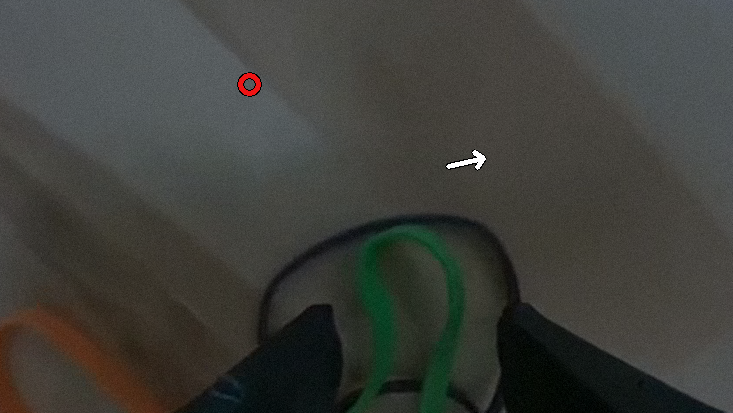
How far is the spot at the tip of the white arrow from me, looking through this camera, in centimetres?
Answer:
11.2 cm.
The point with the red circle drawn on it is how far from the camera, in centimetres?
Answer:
11.0 cm.
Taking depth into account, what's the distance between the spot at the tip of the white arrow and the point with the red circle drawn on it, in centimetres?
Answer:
4.7 cm.
